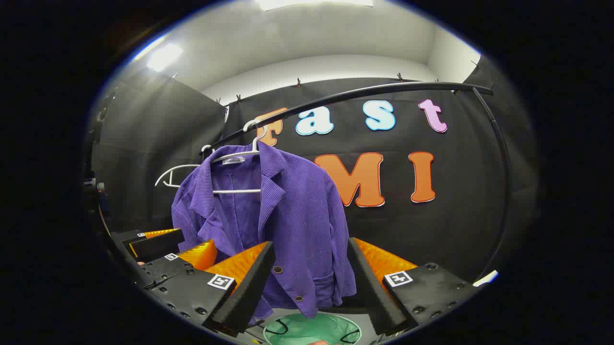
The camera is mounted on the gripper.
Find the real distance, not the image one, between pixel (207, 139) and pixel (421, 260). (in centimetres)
That's roughly 186.2 centimetres.
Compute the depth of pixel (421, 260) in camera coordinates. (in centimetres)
It's about 64.9 centimetres away.
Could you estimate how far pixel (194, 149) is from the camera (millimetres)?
889 millimetres, roughly.
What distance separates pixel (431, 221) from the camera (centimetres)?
67.8 centimetres, roughly.
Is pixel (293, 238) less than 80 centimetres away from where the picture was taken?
Yes.
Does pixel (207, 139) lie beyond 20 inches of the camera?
Yes.
